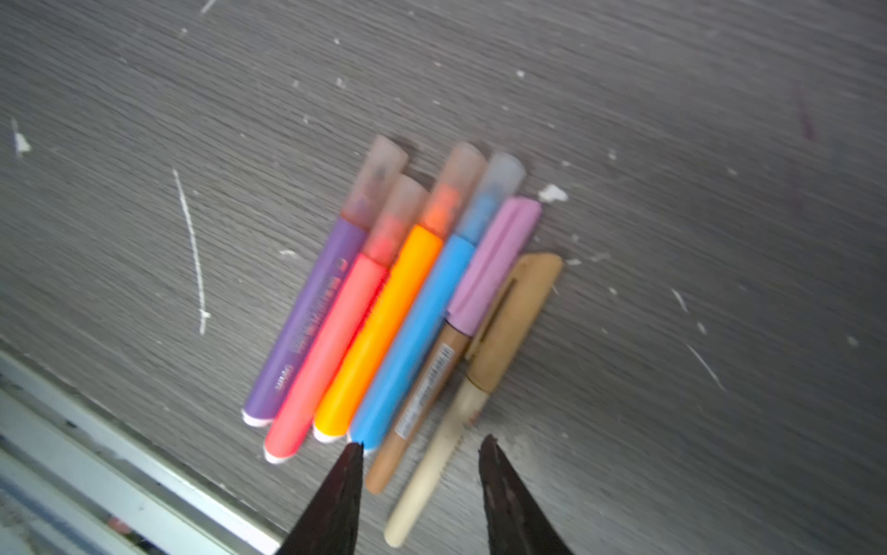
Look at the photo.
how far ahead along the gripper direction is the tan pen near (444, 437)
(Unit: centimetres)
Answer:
approximately 2.7 centimeters
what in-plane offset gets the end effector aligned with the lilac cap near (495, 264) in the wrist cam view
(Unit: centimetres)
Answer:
right 2.9 centimeters, up 3.7 centimeters
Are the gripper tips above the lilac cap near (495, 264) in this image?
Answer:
no
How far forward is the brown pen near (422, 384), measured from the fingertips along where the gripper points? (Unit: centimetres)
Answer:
approximately 3.7 centimeters
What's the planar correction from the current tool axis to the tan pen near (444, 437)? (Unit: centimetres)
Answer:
right 0.9 centimeters, down 2.6 centimeters
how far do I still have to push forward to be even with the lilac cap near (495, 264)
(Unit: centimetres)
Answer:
approximately 5.1 centimeters
